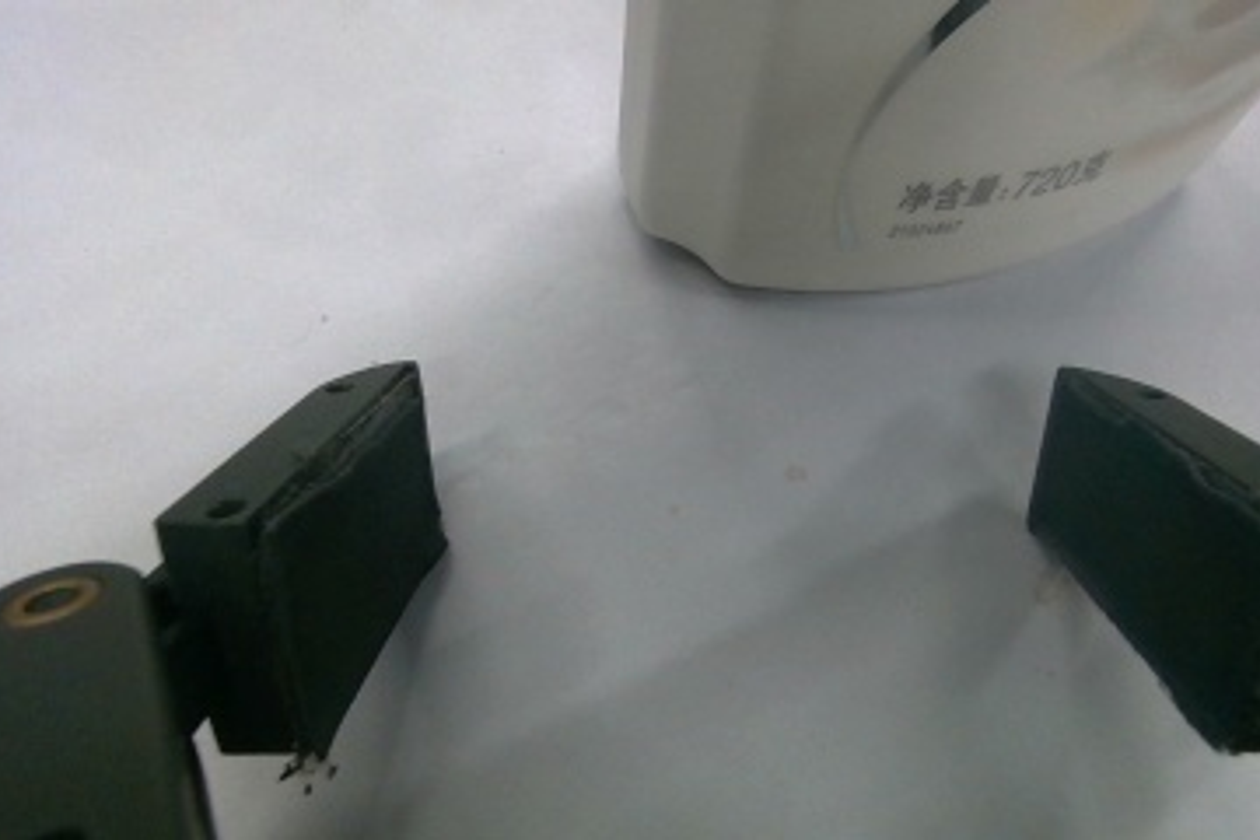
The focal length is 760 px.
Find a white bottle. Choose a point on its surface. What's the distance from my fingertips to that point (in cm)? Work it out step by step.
Where the fingertips would meet: at (754, 434), depth ≈ 11.2 cm
White bottle: at (883, 145), depth ≈ 9.1 cm
Ahead = object depth − fingertip depth = 9.1 − 11.2 = -2.1 cm
Right of the fingertips ≈ 1.4 cm
Down from the fingertips ≈ -3.5 cm
Total distance = √(ahead² + right² + down²) = √((-2.1)² + 1.4² + (-3.5)²) = 4.3 cm
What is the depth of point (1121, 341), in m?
0.120
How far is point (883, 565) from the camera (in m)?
0.104
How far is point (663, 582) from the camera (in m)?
0.102
